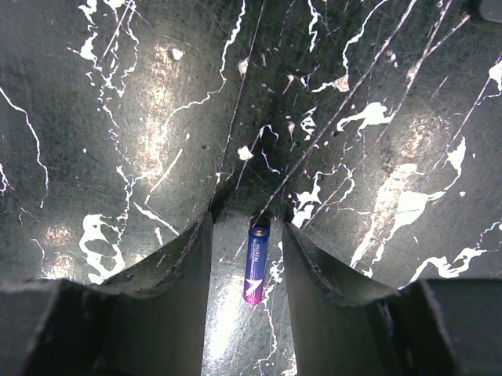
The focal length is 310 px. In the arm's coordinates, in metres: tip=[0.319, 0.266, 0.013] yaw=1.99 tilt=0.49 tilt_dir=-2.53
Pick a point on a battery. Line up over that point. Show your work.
Battery: at (259, 234)
Spot straight below the gripper: (250, 231)
Error right in the image ≈ 0.004 m
Error up in the image ≈ 0.000 m
Image right, in the arm's axes = (cos(yaw), sin(yaw)) = (cos(1.99), sin(1.99)) = (-0.407, 0.913)
Image up, in the arm's axes = (-sin(yaw), cos(yaw)) = (-0.913, -0.407)
Move = error right × image right + error up × image up = 0.004 × (-0.407, 0.913) + 0.000 × (-0.913, -0.407) = (-0.002, 0.004) m
Goal = tip + move = (0.319, 0.266) + (-0.002, 0.004) = (0.317, 0.270) m
Length of the move = √((-0.002)² + 0.004²) = 0.004 m
Lined up to begin with (within 0.02 m)? 0.004 < 0.02, so yes
